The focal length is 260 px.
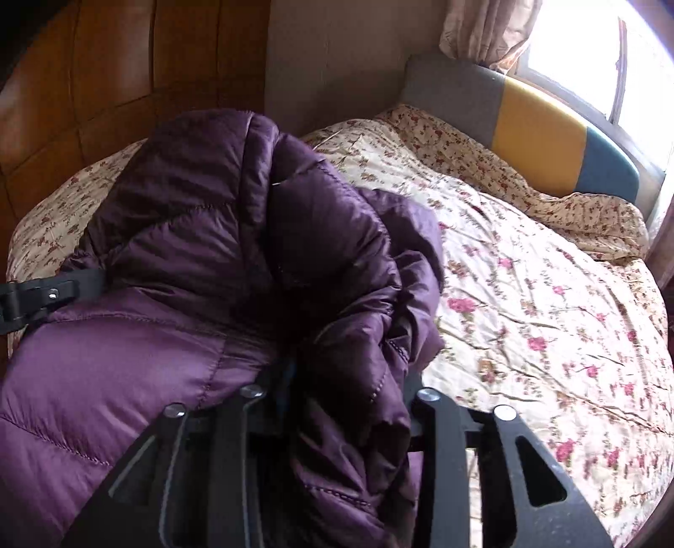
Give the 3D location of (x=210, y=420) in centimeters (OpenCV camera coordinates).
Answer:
(-3.9, 4.3, 6.5)

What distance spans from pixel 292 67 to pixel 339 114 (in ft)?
1.48

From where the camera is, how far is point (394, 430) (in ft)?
0.21

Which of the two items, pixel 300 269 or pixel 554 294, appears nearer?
pixel 300 269

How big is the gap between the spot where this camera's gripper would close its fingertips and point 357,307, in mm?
35

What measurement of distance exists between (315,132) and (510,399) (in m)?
0.79

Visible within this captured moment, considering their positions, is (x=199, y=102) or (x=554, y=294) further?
(x=199, y=102)

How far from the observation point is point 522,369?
0.17 meters

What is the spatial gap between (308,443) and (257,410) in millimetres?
19

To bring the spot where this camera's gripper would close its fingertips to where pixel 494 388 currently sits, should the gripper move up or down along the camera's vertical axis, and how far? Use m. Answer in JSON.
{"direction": "down", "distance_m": 0.046}

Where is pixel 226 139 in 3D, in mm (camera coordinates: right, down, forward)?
(-61, -79, 118)

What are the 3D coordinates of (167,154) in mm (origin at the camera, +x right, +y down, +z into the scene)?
(-103, -77, 118)

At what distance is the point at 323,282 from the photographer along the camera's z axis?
0.393 feet

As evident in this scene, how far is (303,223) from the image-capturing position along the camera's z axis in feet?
0.37

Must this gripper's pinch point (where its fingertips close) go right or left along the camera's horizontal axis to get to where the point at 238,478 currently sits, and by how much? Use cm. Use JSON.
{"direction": "left", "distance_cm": 2.3}

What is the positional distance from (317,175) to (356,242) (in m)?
0.04

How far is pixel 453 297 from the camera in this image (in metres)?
0.22

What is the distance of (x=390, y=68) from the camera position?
36.70 inches

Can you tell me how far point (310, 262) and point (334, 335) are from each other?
1.56 inches

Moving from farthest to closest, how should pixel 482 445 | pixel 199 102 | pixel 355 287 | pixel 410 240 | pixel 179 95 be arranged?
1. pixel 199 102
2. pixel 179 95
3. pixel 410 240
4. pixel 355 287
5. pixel 482 445

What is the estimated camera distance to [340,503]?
0.05m

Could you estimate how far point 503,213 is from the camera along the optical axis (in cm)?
44.8

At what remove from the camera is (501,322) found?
8.02 inches

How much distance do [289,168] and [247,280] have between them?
59mm

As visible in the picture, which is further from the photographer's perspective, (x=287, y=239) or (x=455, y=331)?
(x=455, y=331)

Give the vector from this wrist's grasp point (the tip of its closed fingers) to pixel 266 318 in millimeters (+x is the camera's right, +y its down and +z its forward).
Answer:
(-38, -16, 4)

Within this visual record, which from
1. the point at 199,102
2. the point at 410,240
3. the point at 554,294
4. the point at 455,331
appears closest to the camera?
the point at 410,240
